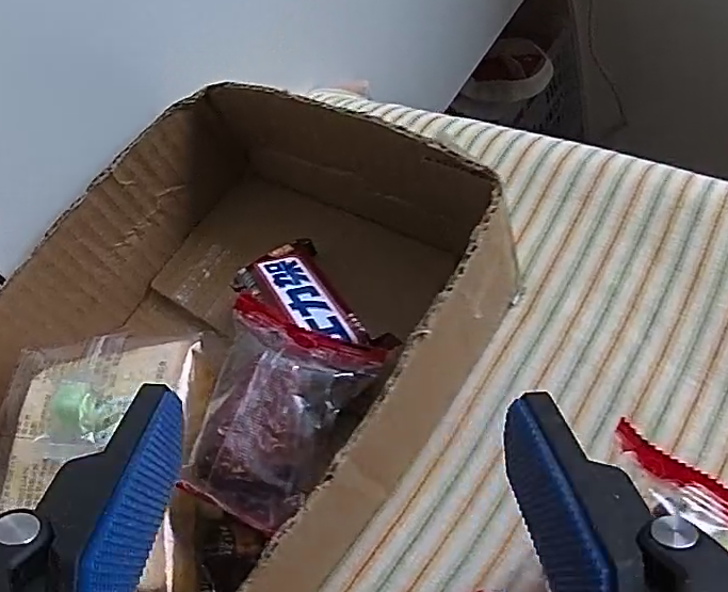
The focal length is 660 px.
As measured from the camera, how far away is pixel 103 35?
0.25 meters

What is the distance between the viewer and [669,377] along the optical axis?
0.660ft

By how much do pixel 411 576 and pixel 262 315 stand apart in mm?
98

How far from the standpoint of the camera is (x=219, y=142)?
11.58 inches

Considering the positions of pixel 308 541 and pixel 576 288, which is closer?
pixel 308 541

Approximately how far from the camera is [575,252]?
0.790ft

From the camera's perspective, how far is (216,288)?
0.28 m

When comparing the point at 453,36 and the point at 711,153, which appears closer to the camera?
the point at 453,36

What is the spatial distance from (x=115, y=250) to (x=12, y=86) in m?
0.09

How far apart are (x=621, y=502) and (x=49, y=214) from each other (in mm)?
254

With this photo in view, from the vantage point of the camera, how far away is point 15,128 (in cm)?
23.3

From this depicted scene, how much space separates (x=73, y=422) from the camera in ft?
0.71

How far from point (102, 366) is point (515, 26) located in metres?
0.59

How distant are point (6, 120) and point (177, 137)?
0.08 metres

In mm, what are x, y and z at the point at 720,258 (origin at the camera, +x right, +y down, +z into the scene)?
(130, -11, 215)

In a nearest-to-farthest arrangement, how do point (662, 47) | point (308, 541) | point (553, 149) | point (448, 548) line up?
point (308, 541), point (448, 548), point (553, 149), point (662, 47)

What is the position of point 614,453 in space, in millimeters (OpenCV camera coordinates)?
(80, 51, 195)

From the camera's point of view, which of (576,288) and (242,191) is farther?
(242,191)

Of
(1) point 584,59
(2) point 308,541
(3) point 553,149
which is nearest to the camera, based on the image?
(2) point 308,541

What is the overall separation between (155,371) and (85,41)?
0.14 m

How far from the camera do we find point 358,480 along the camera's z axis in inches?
7.26

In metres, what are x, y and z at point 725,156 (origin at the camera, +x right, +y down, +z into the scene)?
(0.433, -0.157, 0.687)

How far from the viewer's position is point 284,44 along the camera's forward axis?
33.2cm
